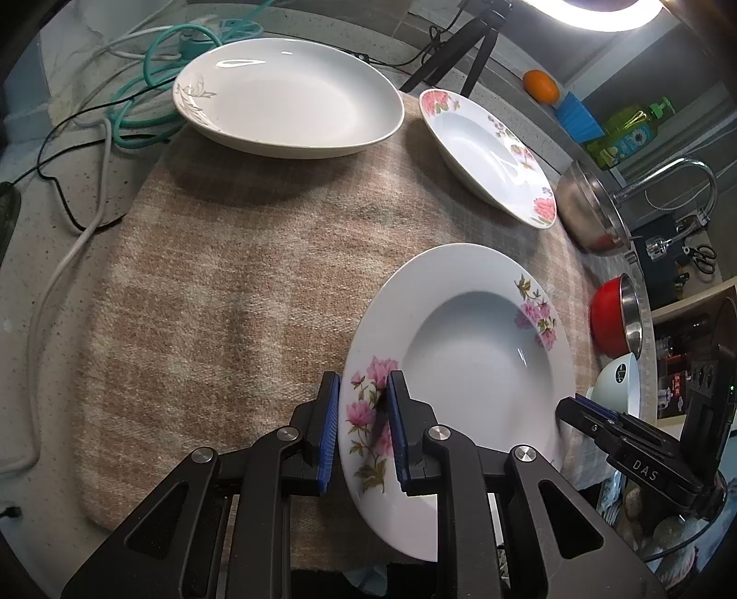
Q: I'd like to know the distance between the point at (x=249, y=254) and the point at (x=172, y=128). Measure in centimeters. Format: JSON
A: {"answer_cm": 14.8}
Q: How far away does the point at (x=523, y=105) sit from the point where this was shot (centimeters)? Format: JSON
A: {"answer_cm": 35.0}
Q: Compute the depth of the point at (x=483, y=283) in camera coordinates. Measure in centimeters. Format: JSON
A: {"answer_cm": 16.8}
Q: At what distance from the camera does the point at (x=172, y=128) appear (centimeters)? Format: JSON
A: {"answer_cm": 15.5}
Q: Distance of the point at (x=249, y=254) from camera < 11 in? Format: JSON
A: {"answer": true}
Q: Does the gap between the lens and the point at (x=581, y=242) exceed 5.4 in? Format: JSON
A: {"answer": true}
